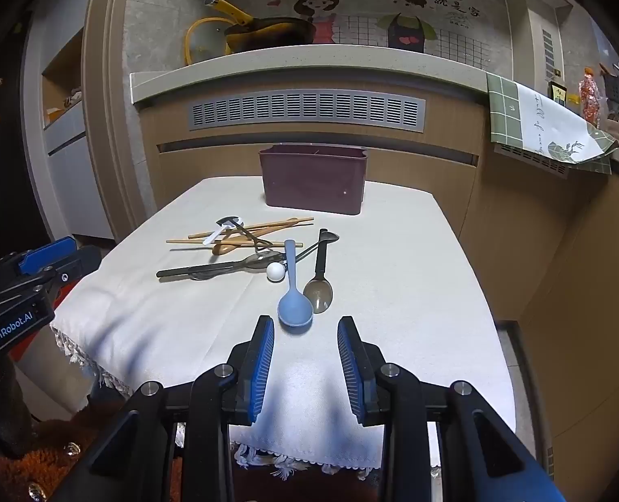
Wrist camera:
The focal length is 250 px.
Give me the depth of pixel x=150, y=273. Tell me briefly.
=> Approximately 0.297m.
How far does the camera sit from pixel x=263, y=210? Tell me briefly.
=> Close to 0.452m.
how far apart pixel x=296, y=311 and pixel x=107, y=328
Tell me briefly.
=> Best guess: 0.228m.
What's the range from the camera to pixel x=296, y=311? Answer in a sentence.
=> I'd say 0.238m.
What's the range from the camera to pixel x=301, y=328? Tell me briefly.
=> 0.234m.
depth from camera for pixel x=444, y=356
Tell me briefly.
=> 0.197m or so.
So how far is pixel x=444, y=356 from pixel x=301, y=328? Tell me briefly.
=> About 0.144m apart.
